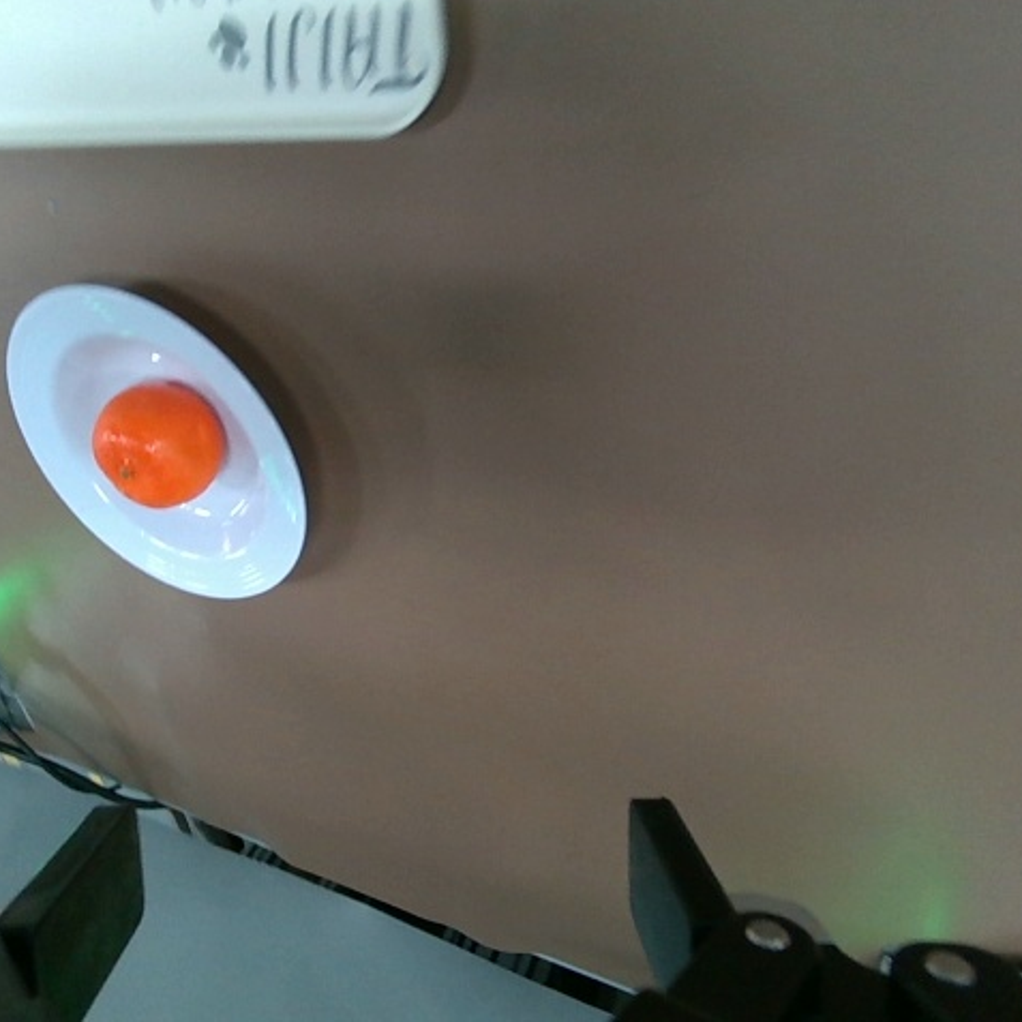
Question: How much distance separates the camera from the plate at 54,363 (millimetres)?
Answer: 504 millimetres

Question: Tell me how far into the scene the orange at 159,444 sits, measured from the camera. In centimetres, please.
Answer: 47 centimetres

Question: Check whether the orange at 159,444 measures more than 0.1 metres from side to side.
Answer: no

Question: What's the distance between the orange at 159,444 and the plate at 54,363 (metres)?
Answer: 0.10 metres

